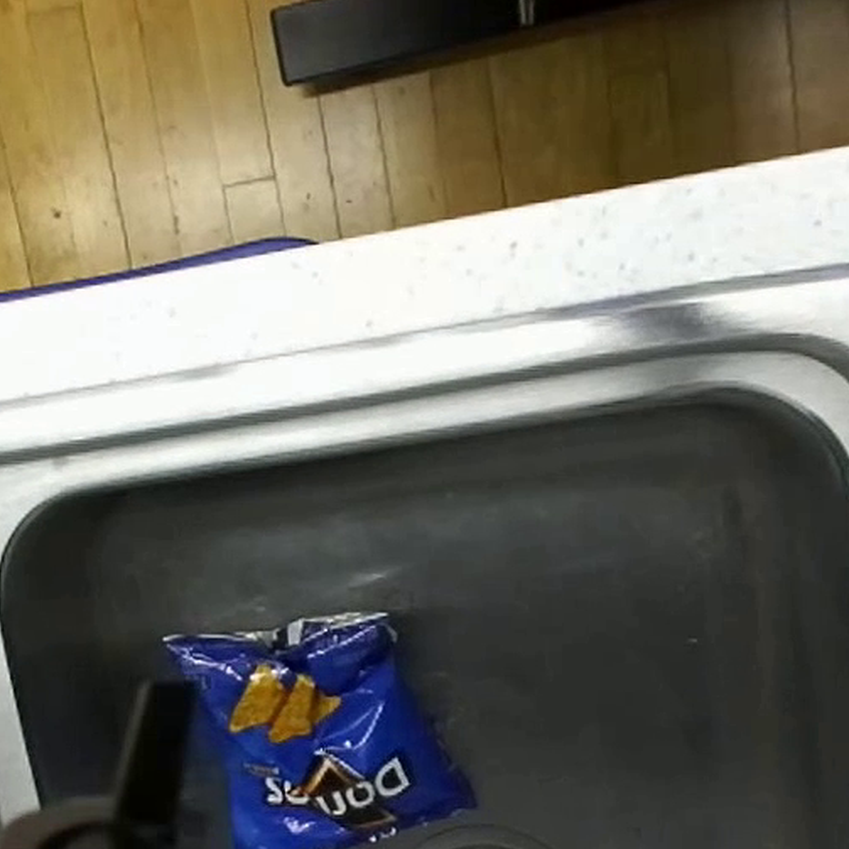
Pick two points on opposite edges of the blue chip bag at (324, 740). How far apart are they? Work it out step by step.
Physical span ≈ 11.8 cm
Edges: (289, 624), (356, 842)
Span in the image = √((356 - 289)² + (842 - 624)²) = 228 px
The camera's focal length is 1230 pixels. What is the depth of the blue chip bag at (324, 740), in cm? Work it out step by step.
Distance from the camera = focal length × physical span / span in the image = 1230 × 11.8 / 228 = 63.7 cm
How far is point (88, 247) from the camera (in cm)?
135.9
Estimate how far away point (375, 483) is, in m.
0.624
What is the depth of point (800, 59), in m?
1.203
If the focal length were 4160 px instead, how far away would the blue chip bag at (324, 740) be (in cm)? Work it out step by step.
Distance from the camera = focal length × physical span / span in the image = 4160 × 11.8 / 228 = 215.3 cm
